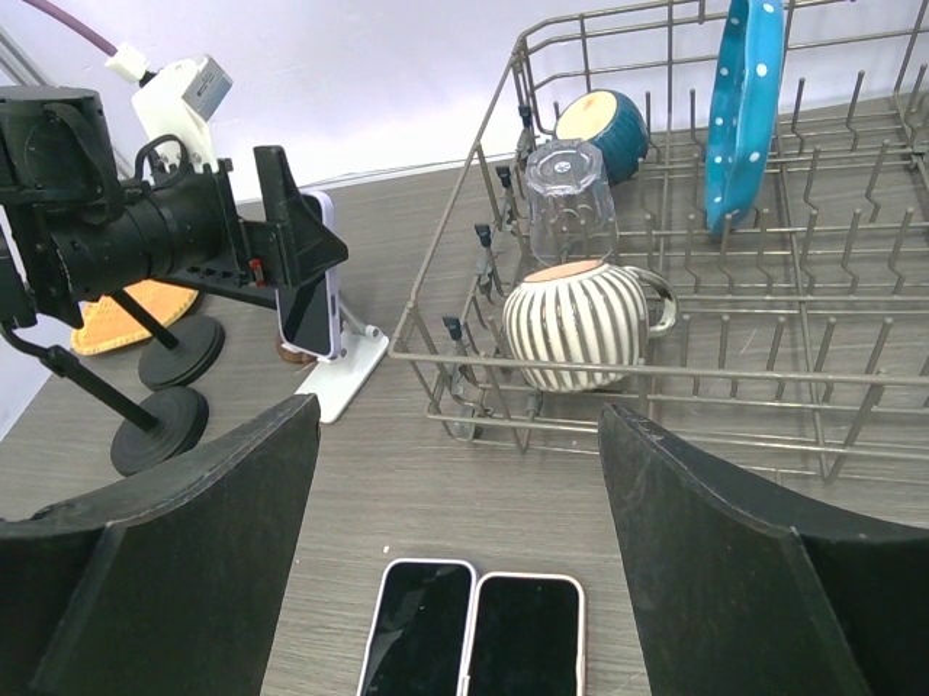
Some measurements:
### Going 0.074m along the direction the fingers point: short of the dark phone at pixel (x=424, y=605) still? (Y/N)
N

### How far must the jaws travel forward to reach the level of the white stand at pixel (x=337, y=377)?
0.262m

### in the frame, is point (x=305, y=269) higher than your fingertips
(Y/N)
Y

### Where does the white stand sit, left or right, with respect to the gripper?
Left

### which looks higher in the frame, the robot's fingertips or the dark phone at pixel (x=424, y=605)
The robot's fingertips

